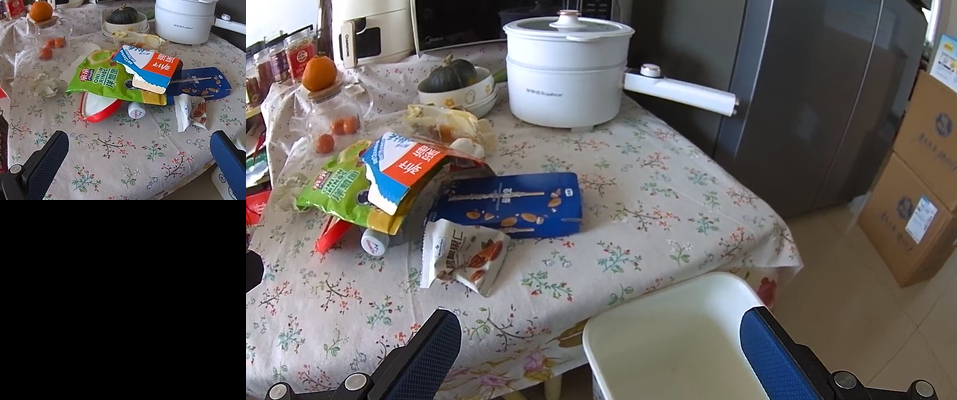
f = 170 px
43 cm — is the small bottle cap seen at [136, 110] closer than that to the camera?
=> Yep
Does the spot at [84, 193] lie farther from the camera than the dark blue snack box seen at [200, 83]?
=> Nope
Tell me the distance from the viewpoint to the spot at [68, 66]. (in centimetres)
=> 51.9 cm
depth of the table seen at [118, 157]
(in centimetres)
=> 30.0 cm
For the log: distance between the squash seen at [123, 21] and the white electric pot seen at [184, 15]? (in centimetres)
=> 21.4 cm
